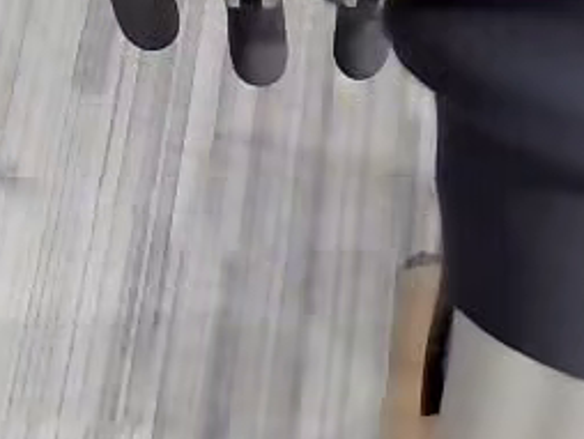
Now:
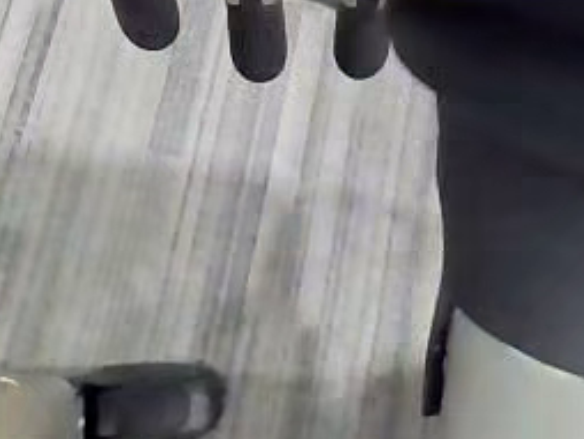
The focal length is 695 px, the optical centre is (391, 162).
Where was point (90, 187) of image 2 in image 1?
[14, 121]
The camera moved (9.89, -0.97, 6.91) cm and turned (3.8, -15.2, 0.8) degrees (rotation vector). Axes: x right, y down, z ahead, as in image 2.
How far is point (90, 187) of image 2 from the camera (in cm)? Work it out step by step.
Same point in image 1: (14, 121)
Lens distortion: small
Corrected for the turn = (14, 121) rotated by (-3.8, 15.2, -0.8) degrees = (227, 173)
Shift in x = 227 - 90 = 137 px
Pixels from centre = 227 - 391 = -164 px
Depth = (focal length · move right - pixels from centre · move ahead) / shift = (695 · 9.89 - (-164) · 6.91) / 137 = (6873.55 - (-1133.24)) / 137 = 8006.79 / 137 = 58.4 cm
